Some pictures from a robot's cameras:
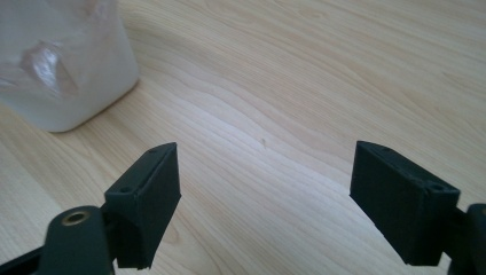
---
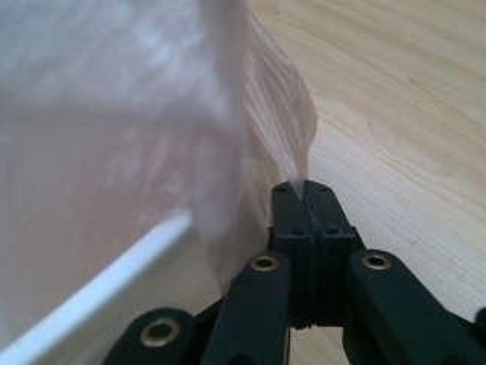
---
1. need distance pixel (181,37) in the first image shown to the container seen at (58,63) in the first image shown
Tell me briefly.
Looks like 14.6 cm.
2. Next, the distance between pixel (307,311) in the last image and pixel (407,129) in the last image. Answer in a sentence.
I get 22.0 cm.
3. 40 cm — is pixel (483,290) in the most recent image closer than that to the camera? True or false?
true
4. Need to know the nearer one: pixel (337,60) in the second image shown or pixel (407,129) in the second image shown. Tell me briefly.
Pixel (407,129) in the second image shown.
